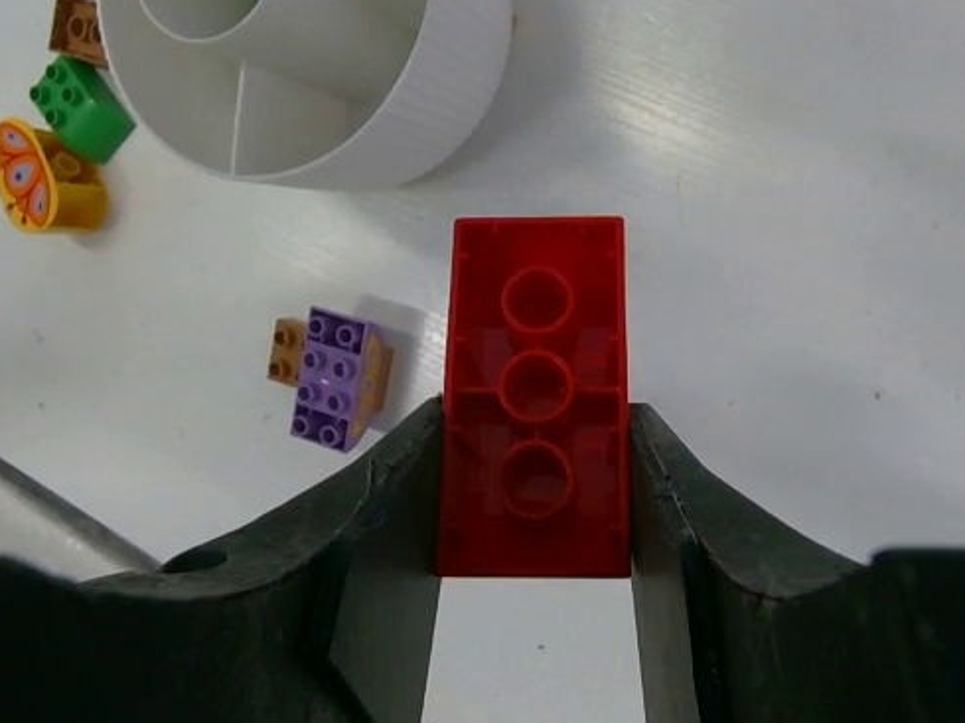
Look at the red lego at (535, 486): is the green lego at (83, 111) to its left or its right in the photo? -> Left.
Looking at the red lego at (535, 486), would the green lego at (83, 111) have to come closer to the camera or go farther from it to end up there? -> Closer.
For grasp planning: is the width of the green lego at (83, 111) less than 8 centimetres? Return a boolean. -> True
In image coordinates, must the red lego at (535, 486) move up or down to reach the green lego at (83, 111)? -> Up.
Does the red lego at (535, 486) have a width below 1 centimetre? Return a boolean. -> False
